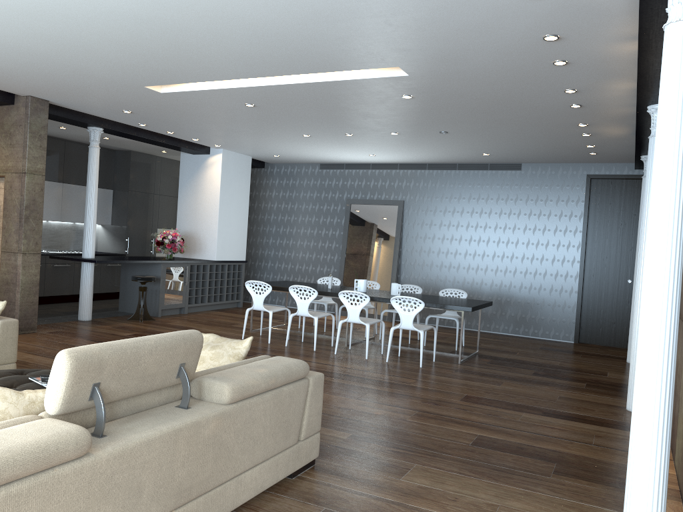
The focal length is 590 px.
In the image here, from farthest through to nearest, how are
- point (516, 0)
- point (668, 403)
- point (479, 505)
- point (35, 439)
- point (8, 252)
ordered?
point (8, 252) > point (516, 0) > point (479, 505) > point (668, 403) > point (35, 439)

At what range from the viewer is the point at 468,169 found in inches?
420

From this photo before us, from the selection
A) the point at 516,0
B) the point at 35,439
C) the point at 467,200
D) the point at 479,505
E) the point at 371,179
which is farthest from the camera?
the point at 371,179

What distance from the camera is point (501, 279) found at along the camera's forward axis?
10400 mm

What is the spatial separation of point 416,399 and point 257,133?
5161 millimetres

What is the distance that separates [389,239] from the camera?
11247 millimetres

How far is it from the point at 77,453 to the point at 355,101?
17.2 ft

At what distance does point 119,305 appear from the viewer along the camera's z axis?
10.1 m

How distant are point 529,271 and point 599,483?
265 inches

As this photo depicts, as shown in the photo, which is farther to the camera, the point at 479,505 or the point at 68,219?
the point at 68,219

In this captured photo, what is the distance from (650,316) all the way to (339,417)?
2.63 metres

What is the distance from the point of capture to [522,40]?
14.3ft

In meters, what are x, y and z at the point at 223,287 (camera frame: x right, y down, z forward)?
(-2.26, 0.61, 11.30)

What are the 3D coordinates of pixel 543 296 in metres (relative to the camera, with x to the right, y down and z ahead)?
(3.45, 0.69, 10.08)

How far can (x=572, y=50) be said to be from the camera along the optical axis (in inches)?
178

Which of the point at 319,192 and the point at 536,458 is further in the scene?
the point at 319,192

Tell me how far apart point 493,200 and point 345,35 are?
258 inches

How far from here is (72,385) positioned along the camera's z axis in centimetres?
225

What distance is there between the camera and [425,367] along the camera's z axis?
7029 mm

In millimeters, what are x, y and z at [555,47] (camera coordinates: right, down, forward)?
(1613, -1577, 4462)

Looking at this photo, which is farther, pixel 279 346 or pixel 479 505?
pixel 279 346

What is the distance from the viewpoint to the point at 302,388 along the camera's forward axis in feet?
11.5

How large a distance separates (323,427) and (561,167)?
723 centimetres
